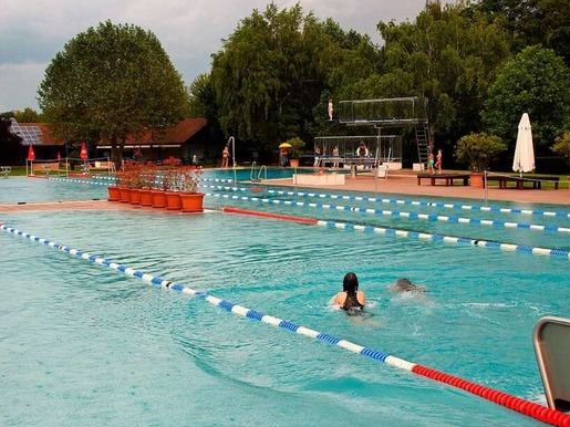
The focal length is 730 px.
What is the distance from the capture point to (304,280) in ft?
39.7

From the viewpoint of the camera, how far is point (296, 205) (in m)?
25.7

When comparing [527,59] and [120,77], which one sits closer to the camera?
[527,59]

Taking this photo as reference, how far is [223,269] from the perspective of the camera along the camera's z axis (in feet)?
43.1

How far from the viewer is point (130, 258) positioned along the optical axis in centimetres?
1432

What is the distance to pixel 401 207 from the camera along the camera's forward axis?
24.1 meters

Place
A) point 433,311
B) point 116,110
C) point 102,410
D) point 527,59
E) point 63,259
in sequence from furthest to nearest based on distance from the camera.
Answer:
1. point 116,110
2. point 527,59
3. point 63,259
4. point 433,311
5. point 102,410

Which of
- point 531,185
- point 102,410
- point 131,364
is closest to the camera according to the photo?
point 102,410

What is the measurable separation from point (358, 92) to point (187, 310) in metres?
41.7

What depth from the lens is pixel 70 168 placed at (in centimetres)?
5801

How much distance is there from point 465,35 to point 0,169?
126ft

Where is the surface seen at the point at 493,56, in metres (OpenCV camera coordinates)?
(13.51, -10.17, 48.11)

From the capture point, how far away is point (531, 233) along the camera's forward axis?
17.2m

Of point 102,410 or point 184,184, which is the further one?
point 184,184

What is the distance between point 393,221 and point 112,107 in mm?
42102

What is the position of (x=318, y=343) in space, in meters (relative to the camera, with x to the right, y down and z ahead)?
(0.38, 1.50, 8.45)

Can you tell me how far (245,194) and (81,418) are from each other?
24.8m

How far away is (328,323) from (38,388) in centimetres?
389

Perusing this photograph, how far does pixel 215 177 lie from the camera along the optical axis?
1797 inches

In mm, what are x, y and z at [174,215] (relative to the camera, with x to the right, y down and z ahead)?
(-3317, 50, 21940)

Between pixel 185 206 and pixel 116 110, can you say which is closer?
pixel 185 206

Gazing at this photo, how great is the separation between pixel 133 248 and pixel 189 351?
762cm

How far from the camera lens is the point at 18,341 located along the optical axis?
858 cm
